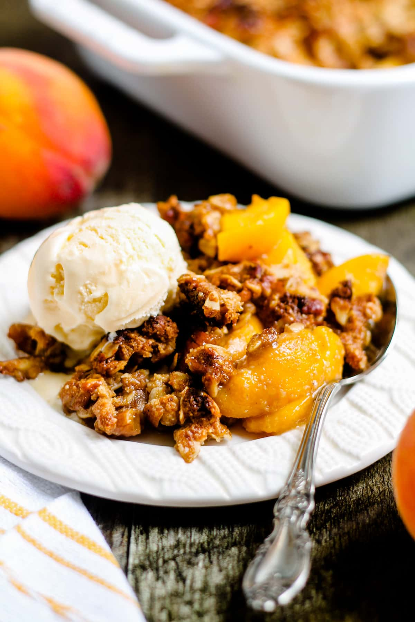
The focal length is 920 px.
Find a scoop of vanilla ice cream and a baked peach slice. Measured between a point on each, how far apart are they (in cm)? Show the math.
Scoop of vanilla ice cream: at (104, 274), depth ≈ 34.0 cm
Baked peach slice: at (281, 370), depth ≈ 32.8 cm
Gap in the image plane ≈ 7.3 cm
Depth gap = 34.0 - 32.8 = 1.2 cm
Total distance = √(gap in the image plane² + depth gap²) = √(7.3² + 1.2²) = 7.4 cm
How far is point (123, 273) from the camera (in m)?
0.34
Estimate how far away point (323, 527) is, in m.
0.31
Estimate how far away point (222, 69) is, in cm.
44.2
